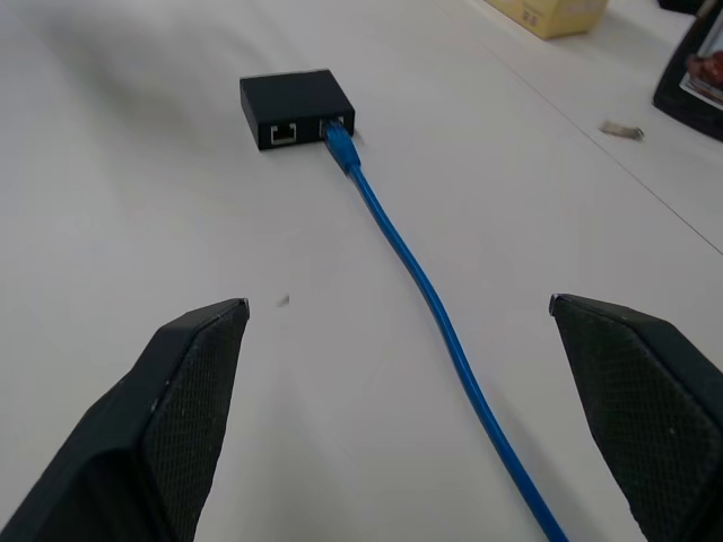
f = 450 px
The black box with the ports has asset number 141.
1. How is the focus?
Slightly soft
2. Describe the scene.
A blue cable is plugged into a small black box with network-style ports on a pale surface. Two dark gripper fingers reach in from the lower left and right. Part of a yellowish box and a dark object are at the top right, near a small scrap on the surface.
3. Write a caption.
A robot gripper hovers over a blue cable plugged into a small black box.
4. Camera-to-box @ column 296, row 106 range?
About 10 inches
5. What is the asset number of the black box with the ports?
Its asset number is 141.
